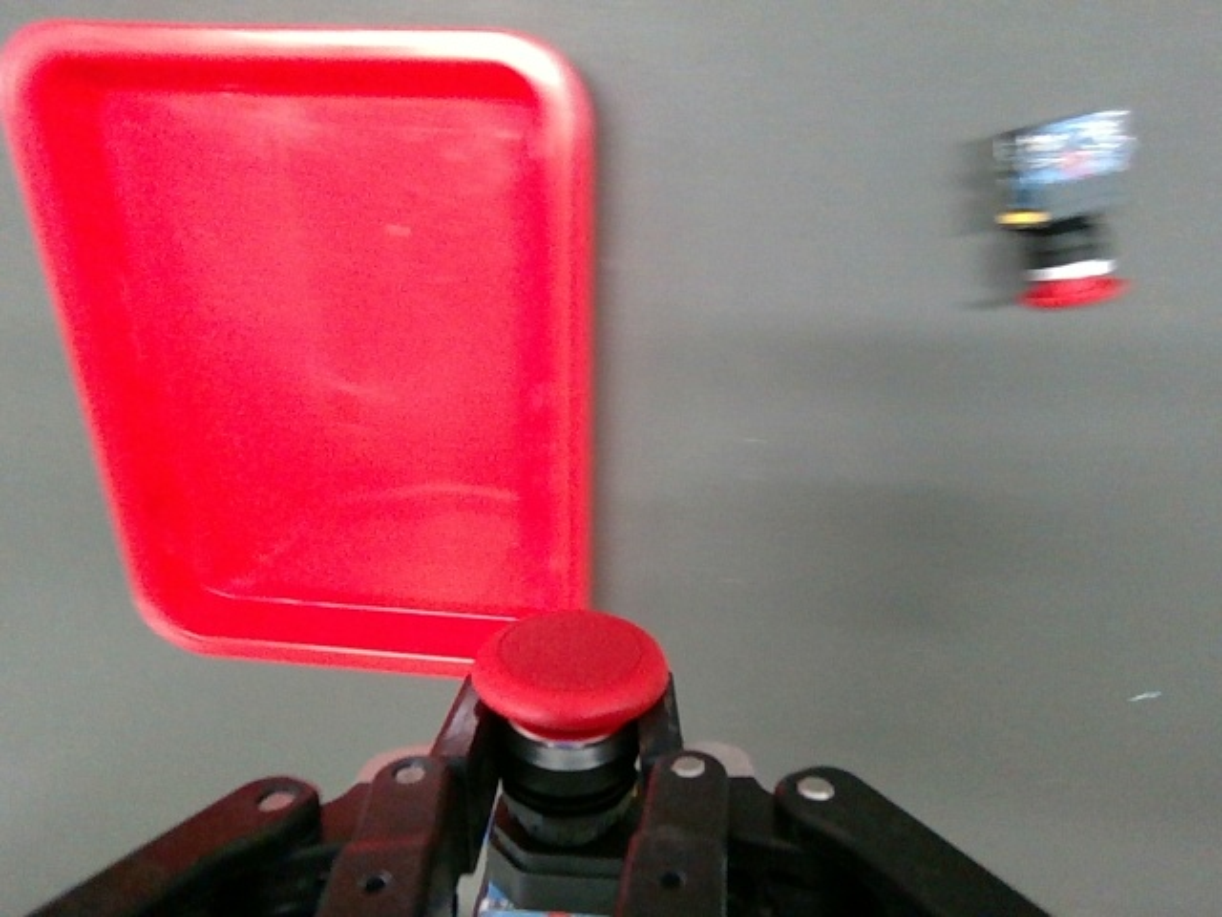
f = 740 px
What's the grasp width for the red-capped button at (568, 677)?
About 38 mm

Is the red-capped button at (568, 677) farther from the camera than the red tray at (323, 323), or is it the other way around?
The red tray

